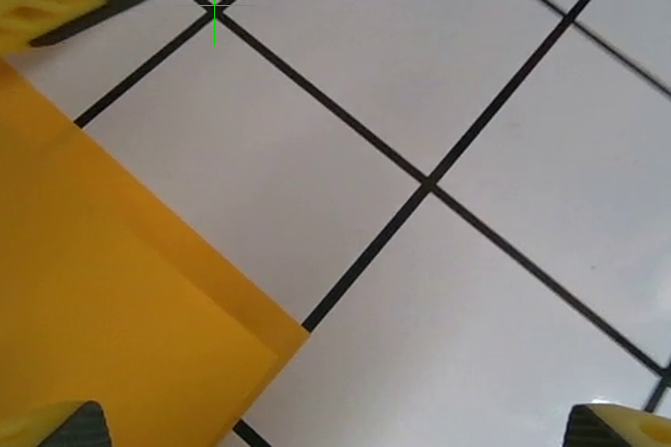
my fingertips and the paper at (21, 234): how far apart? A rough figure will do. 5 in.
